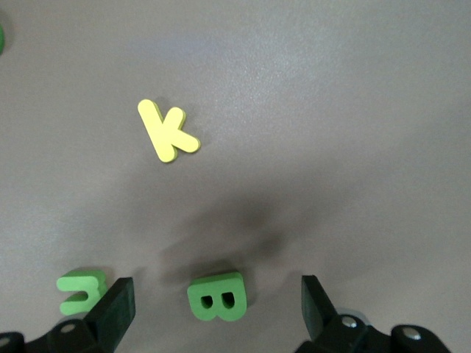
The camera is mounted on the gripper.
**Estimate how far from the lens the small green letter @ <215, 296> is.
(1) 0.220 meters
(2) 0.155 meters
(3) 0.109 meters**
2

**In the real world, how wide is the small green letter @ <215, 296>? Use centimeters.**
3.1 centimeters.

